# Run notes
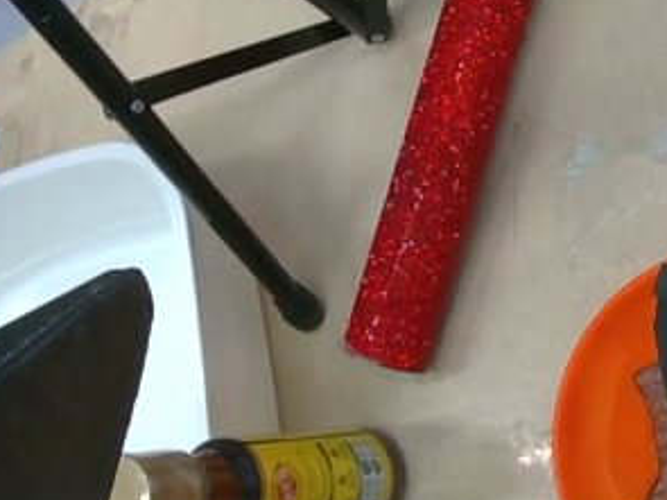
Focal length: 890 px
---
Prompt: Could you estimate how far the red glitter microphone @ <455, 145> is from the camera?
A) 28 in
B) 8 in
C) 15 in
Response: C

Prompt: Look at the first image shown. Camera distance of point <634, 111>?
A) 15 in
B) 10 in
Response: A

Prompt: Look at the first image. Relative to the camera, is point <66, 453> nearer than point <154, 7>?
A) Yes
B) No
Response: A

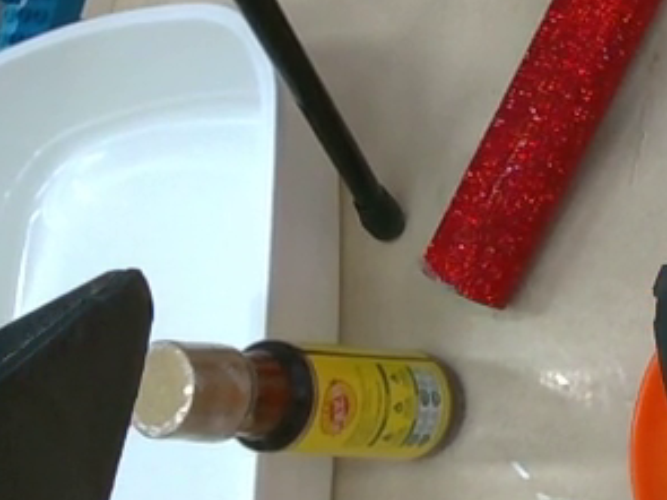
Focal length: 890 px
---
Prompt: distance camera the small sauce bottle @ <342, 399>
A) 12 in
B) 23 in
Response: A

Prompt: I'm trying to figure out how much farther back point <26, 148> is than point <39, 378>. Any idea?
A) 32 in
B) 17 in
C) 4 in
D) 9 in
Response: B

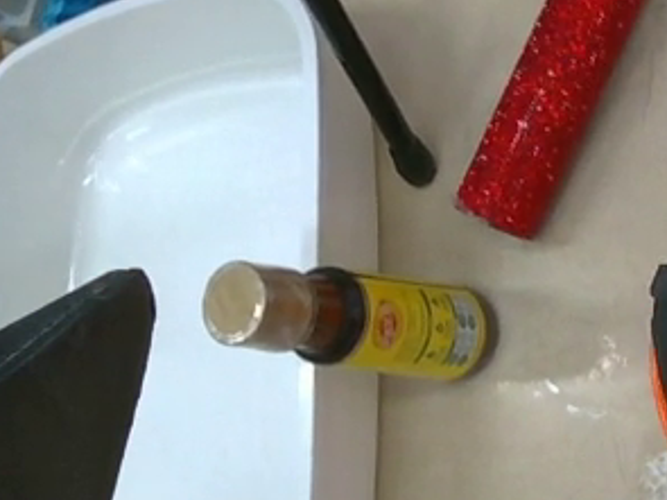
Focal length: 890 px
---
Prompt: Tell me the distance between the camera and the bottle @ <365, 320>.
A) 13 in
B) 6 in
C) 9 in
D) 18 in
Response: A

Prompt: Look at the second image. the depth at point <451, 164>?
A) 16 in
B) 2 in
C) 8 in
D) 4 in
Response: A

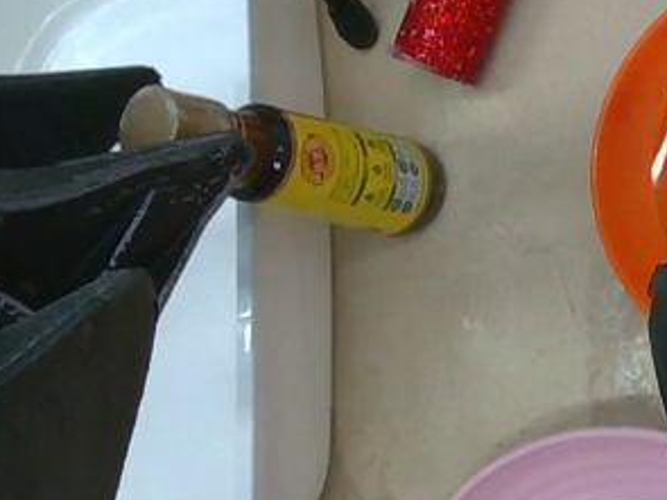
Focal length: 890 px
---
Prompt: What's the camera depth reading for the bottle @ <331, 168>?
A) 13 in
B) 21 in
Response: A

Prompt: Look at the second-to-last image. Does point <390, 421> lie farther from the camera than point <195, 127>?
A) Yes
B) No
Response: B

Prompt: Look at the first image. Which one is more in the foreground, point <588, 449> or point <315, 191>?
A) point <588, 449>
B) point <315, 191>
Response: A

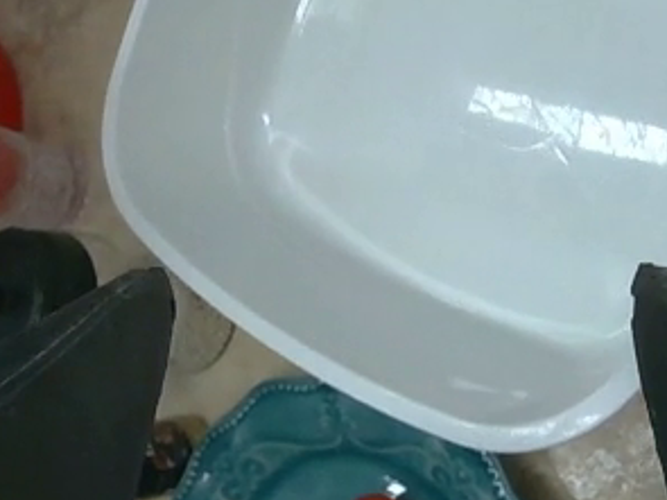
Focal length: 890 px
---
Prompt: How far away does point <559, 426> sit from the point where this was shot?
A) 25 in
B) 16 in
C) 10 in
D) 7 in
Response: C

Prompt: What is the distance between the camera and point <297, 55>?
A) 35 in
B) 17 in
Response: B

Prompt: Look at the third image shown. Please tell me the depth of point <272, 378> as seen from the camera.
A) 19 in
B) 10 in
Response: A

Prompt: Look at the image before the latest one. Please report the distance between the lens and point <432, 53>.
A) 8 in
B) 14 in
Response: B

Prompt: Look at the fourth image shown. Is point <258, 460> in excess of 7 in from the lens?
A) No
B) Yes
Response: B

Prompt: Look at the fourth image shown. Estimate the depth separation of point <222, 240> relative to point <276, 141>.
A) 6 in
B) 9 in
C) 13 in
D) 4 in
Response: A

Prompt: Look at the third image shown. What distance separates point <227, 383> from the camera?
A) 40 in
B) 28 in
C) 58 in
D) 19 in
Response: D

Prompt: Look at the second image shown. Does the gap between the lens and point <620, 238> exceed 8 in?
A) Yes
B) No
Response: A

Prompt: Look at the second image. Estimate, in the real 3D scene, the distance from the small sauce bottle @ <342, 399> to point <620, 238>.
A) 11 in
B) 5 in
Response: B

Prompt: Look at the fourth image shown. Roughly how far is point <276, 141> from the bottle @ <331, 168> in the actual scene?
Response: 1 in

